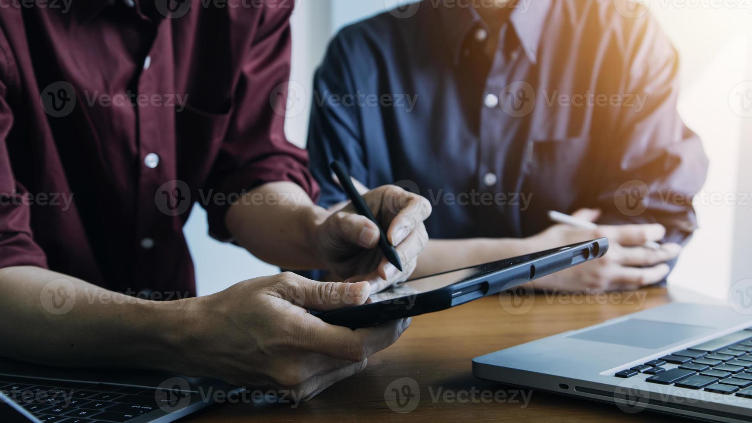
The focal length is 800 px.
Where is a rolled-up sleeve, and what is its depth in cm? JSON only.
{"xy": [259, 123], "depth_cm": 87.2}
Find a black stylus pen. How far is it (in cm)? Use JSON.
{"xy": [364, 212], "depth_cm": 67.9}
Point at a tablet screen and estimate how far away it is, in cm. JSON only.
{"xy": [453, 276], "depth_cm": 59.3}
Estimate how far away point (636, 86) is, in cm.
114.7
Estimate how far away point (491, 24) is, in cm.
119.5
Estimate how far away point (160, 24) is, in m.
0.800
